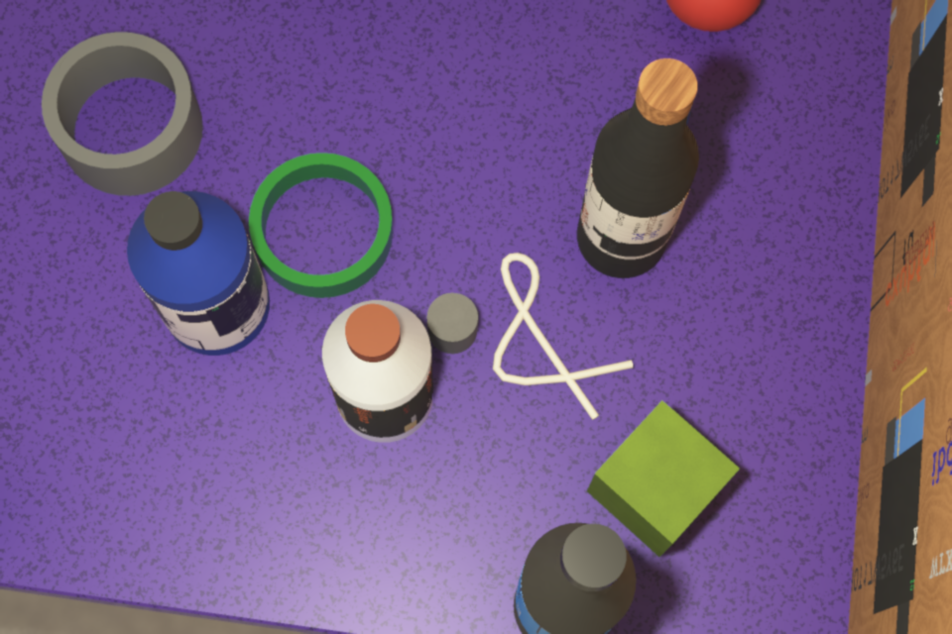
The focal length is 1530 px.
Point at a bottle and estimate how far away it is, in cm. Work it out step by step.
Location: (380, 369)
Endpoints: (331, 387), (430, 354)
Size in pixels = √((430 − 331)² + (387 − 354)²) = 104 px
Actual size ≈ 5.9 cm
Depth = focal length × actual size / size in pixels = 1530 × 5.9 / 104 = 86.8 cm
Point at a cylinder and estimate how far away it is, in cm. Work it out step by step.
Location: (452, 323)
Endpoints: (452, 293), (452, 353)
Size in pixels = 353 − 293 = 60 px
Actual size ≈ 3.8 cm
Depth = focal length × actual size / size in pixels = 1530 × 3.8 / 60 = 96.9 cm
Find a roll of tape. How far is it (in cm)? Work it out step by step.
Location: (299, 174)
Endpoints: (304, 156), (338, 294)
Size in pixels = √((338 − 304)² + (294 − 156)²) = 142 px
Actual size ≈ 9.5 cm
Depth = focal length × actual size / size in pixels = 1530 × 9.5 / 142 = 102.4 cm
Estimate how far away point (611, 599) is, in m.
0.777
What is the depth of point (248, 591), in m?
0.941
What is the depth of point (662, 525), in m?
0.895
